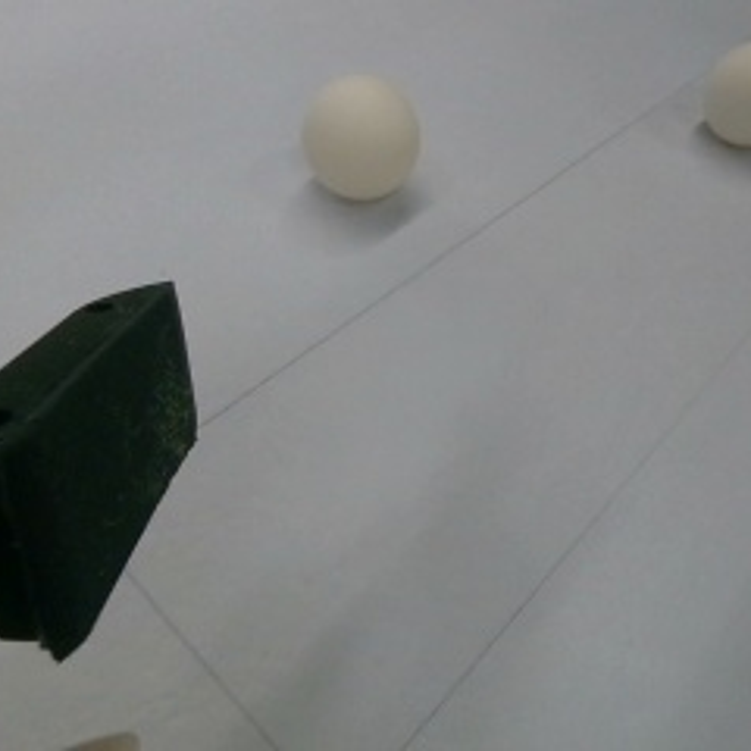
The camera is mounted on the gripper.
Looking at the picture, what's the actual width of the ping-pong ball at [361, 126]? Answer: ~1.5 inches
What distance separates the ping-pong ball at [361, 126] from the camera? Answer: ~8.5 inches
